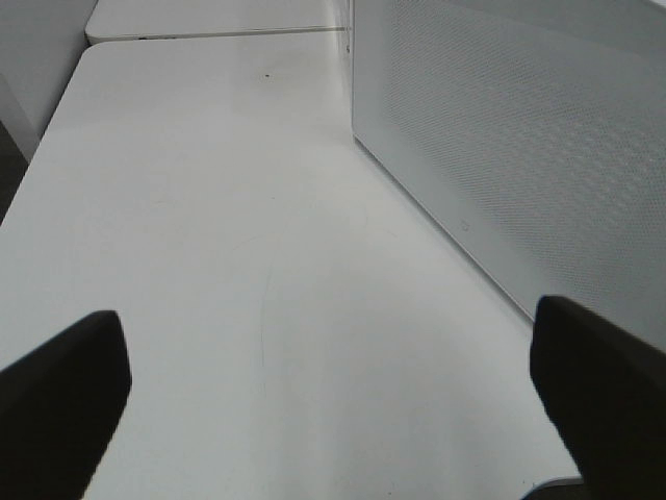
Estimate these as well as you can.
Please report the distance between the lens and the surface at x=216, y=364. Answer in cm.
It's about 38.3 cm away.
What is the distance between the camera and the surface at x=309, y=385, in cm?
Approximately 37.1 cm.
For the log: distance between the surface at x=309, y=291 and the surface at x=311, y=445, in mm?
Best guess: 122 mm.
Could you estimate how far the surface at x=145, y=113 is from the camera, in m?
I'd estimate 0.591 m.
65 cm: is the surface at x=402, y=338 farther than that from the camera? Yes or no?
No
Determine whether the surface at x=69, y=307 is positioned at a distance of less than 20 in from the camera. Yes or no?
Yes
